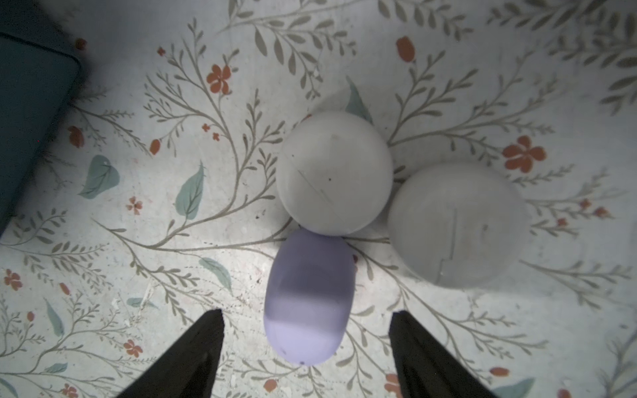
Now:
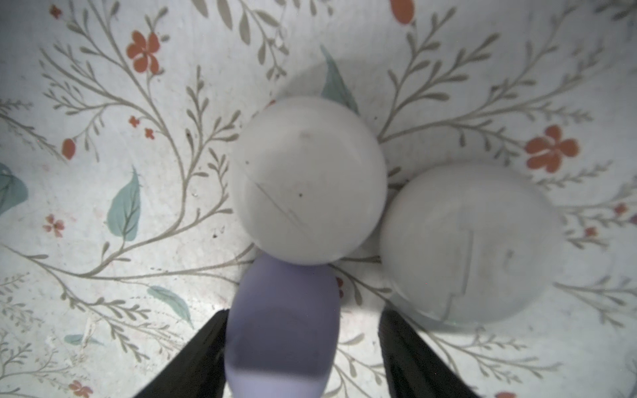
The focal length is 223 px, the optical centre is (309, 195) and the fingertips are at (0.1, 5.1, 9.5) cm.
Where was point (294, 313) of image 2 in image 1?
[321, 268]
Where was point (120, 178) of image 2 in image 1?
[190, 170]
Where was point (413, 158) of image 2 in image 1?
[415, 159]
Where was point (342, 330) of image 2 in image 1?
[355, 302]
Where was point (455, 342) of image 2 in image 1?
[452, 317]
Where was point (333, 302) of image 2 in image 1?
[351, 267]
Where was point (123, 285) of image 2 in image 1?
[181, 256]
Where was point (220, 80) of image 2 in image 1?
[271, 99]
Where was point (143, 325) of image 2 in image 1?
[192, 291]
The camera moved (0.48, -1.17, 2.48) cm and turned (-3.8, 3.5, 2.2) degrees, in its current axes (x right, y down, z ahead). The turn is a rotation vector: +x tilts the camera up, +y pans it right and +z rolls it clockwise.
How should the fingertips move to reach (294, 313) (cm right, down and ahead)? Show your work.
In image 1: (321, 268)
Lens distortion: small
Corrected for the turn = (321, 268) rotated by (3.8, -3.5, -2.2) degrees = (310, 252)
Disparity in y = 252 - 313 = -61 px
Pixels from centre = 252 - 195 = 57 px
Depth = (focal length × move down - pixels from centre × move ahead) / disparity = (223 × (-1.17) - 57 × 2.48) / (-61) = (-260.91 - 141.36) / (-61) = -402.27 / (-61) = 6.6 cm
Right of the camera ≈ -0.4 cm
Down from the camera ≈ 3.3 cm
From the fingertips = (right, down, depth) - fingertips = (-0.4, 3.3, 6.6) - (0.1, 5.1, 9.5) = (-0.5, -1.8, -2.9) cm
If I closed now, would that point be between the fingertips? no
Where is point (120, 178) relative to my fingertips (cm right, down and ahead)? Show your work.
In image 1: (190, 170)
Lens distortion: small
Corrected for the turn = (190, 170) rotated by (3.8, -3.5, -2.2) degrees = (169, 159)
Disparity in x = 169 - 120 = 49 px
Pixels from centre = 169 - 309 = -140 px
Depth = (focal length × move right - pixels from centre × move ahead) / disparity = (223 × 0.48 - (-140) × 2.48) / 49 = (107.04 - (-347.2)) / 49 = 454.24 / 49 = 9.3 cm
Right of the camera = (x - centre x) × depth / focal length = (120 - 309) × 9.3 / 223 = -7.9 cm
Down from the camera = (y - centre y) × depth / focal length = (178 - 195) × 9.3 / 223 = -0.7 cm
From the fingertips = (right, down, depth) - fingertips = (-7.9, -0.7, 9.3) - (0.1, 5.1, 9.5) = (-8.0, -5.8, -0.2) cm
If I closed now, would that point be between the fingertips? no
